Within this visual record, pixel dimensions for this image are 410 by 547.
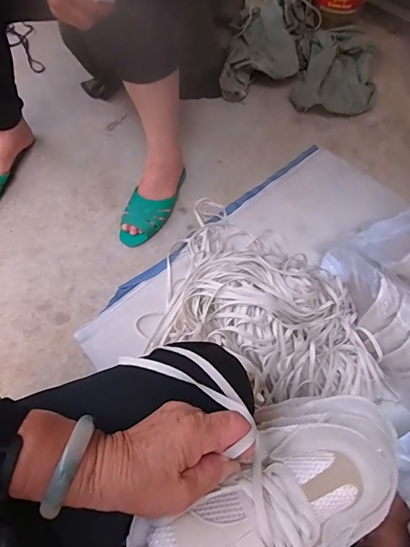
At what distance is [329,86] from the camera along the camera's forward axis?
1059 millimetres

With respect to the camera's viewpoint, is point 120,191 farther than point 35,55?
No

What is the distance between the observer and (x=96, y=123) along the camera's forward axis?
1.047 meters

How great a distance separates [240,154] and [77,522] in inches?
33.65

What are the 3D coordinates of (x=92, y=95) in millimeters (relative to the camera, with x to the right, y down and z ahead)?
(-308, -489, 1088)

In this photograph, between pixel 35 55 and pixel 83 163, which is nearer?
pixel 83 163

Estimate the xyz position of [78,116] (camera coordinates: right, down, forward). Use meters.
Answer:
(-0.340, -0.423, 1.063)

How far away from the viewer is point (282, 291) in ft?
2.350

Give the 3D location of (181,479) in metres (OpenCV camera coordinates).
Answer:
(-0.016, 0.138, 0.272)

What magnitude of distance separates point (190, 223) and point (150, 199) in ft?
0.344

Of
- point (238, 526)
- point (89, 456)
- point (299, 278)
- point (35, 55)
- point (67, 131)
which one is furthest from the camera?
point (35, 55)

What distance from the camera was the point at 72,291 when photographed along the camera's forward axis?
2.783 ft

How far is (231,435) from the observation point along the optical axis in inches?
11.66

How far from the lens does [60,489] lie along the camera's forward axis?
10.19 inches

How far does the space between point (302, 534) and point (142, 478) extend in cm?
13.5

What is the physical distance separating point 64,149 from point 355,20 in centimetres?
94.3

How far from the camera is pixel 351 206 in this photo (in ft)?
3.018

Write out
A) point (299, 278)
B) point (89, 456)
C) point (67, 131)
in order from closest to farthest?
point (89, 456), point (299, 278), point (67, 131)

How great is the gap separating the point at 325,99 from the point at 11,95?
0.763 metres

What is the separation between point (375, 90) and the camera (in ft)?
3.570

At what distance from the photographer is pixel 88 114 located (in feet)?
3.494

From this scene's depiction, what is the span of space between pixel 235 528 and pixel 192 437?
0.273 ft

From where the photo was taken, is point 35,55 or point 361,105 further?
point 35,55
